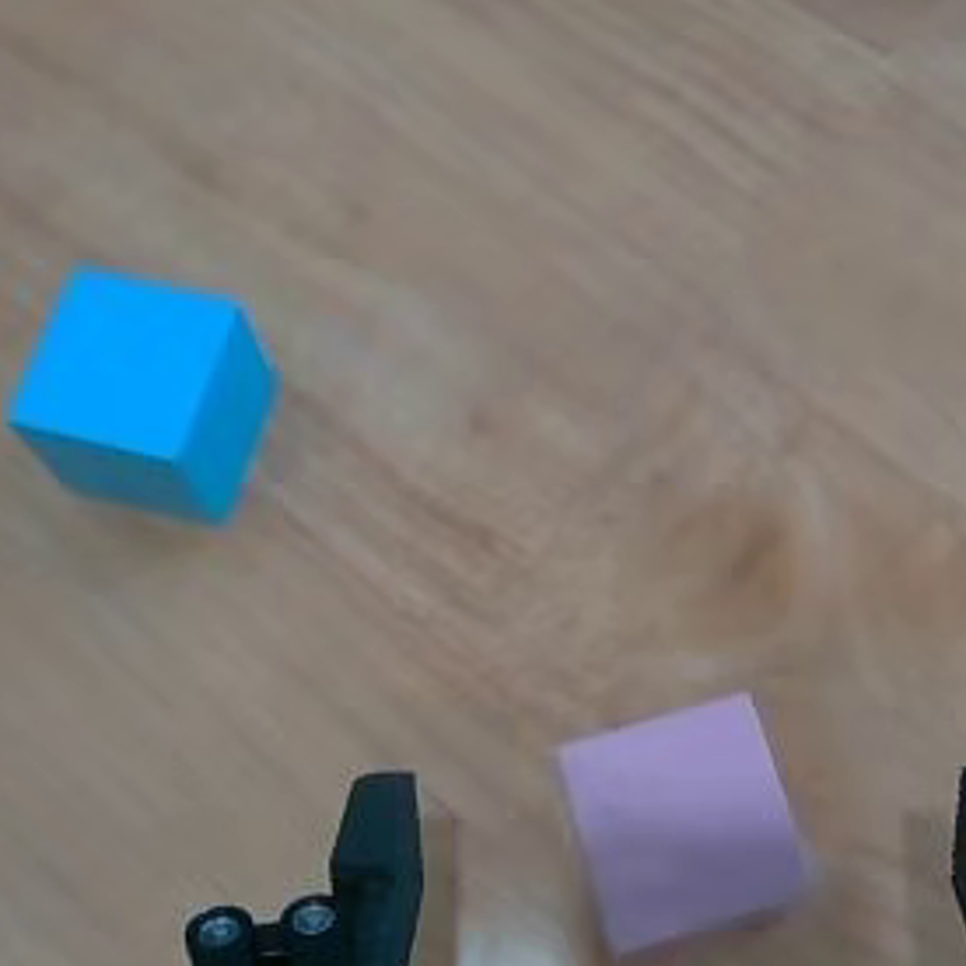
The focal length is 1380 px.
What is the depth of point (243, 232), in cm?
26.9
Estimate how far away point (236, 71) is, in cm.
28.5
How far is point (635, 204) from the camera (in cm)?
27.2
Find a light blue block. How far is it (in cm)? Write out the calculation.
Position in the image: (148, 390)
Edge pixels: (30, 364), (264, 423)
Apparent span = √((264 - 30)² + (423 - 364)²) = 241 px
Actual span ≈ 4.0 cm
Distance = focal length × actual span / apparent span = 1380 × 4.0 / 241 = 22.9 cm
